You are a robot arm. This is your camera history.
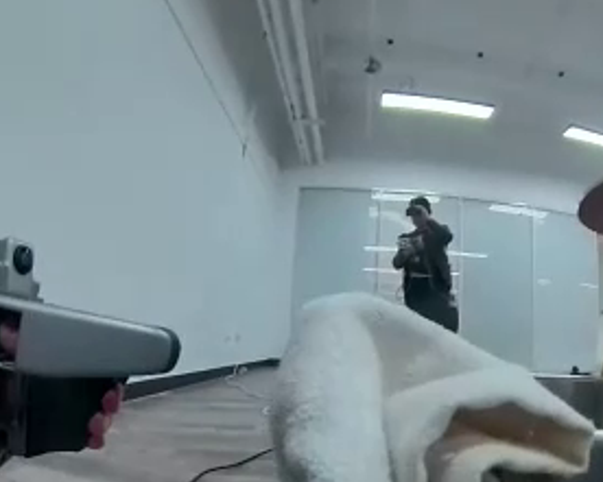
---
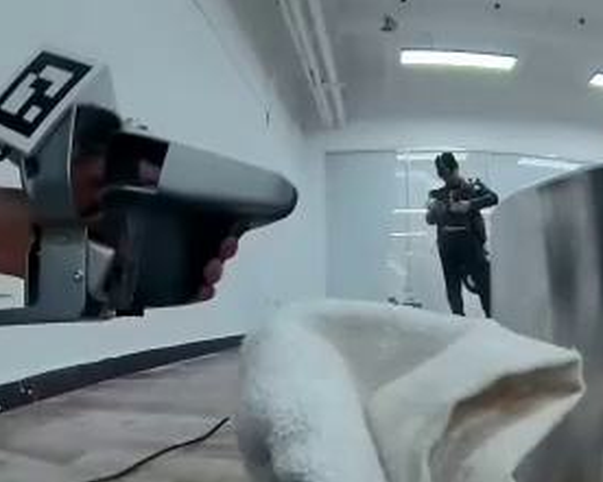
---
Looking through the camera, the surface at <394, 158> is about 4.28 meters away.
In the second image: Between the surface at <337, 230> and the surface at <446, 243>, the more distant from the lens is the surface at <337, 230>.
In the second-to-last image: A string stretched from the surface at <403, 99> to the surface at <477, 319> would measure 2.74 meters.
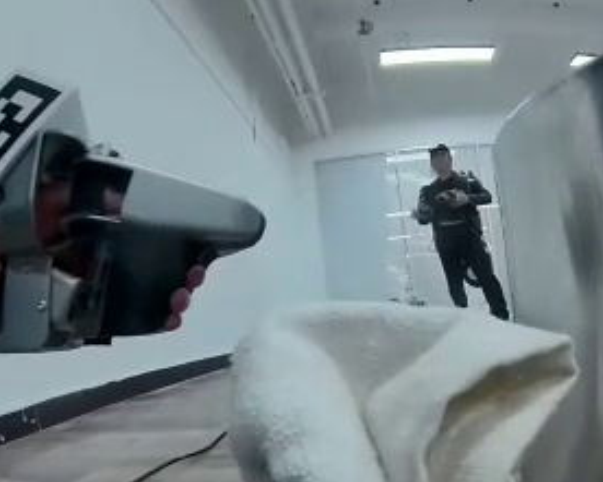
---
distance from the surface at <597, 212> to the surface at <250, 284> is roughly 2.65 meters
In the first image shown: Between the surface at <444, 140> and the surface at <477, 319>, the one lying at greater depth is the surface at <444, 140>.
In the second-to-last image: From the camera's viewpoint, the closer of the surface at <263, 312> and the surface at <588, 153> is the surface at <263, 312>.
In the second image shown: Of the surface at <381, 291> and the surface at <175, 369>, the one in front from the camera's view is the surface at <175, 369>.
